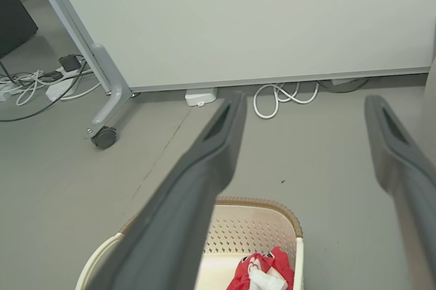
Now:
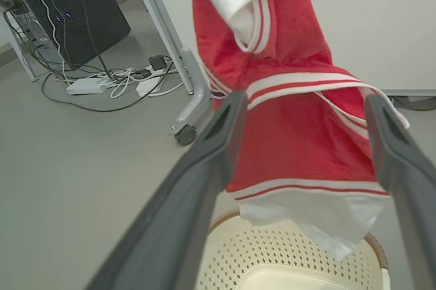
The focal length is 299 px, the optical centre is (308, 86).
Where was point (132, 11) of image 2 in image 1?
[39, 9]
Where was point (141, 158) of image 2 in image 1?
[55, 167]
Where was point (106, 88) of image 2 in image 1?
[11, 95]
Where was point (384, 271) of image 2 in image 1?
[298, 240]
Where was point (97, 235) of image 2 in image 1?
[8, 254]
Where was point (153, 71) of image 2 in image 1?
[65, 73]
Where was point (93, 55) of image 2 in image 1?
out of view
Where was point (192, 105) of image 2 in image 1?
[110, 106]
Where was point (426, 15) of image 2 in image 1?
[338, 2]
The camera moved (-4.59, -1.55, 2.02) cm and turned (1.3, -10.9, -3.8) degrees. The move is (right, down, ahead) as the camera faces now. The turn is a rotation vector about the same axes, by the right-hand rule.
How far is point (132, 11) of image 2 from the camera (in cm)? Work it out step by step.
In image 1: (39, 9)
Lens distortion: too large to triangulate
Estimated depth ≈ 250.7 cm
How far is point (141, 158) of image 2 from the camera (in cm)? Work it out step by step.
In image 1: (55, 167)
Lens distortion: too large to triangulate
Estimated depth ≈ 88.7 cm
